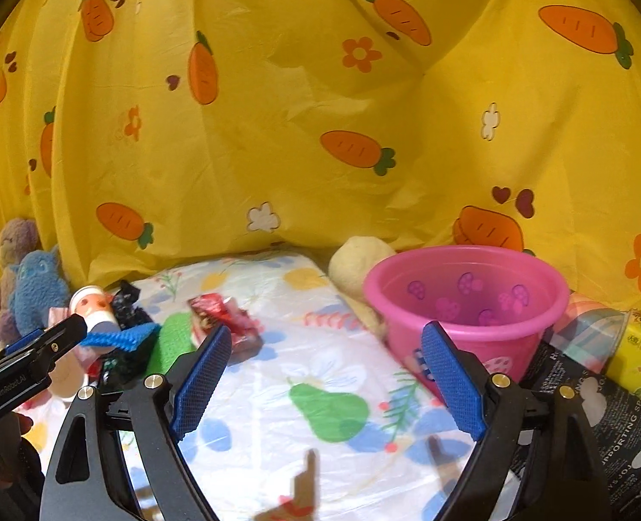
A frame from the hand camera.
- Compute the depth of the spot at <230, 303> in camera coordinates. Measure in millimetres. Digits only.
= 298
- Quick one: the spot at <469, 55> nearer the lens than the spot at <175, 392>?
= No.
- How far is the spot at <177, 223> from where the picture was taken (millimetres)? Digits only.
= 489
